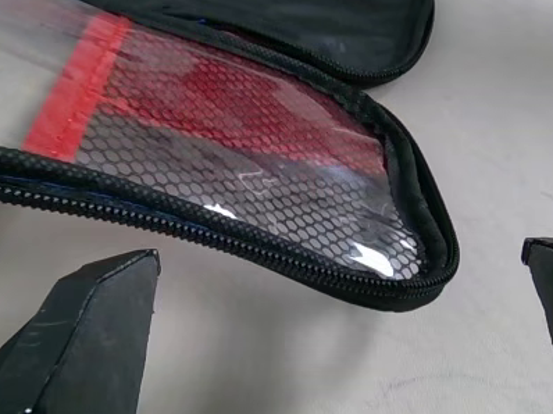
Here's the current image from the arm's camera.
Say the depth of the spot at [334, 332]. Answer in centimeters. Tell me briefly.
From the lens, the spot at [334, 332] is about 16.3 centimeters away.

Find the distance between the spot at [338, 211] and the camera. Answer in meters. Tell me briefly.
From the viewpoint of this photo, the spot at [338, 211] is 0.169 meters away.

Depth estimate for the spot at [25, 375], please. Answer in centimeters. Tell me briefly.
Relative to the camera, the spot at [25, 375] sits at a depth of 6.1 centimeters.

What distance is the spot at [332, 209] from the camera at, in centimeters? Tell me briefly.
The spot at [332, 209] sits 16.9 centimeters from the camera.

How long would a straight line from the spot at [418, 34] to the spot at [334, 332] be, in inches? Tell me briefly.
Straight-line distance, the spot at [418, 34] to the spot at [334, 332]: 5.7 inches.

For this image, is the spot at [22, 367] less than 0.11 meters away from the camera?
yes

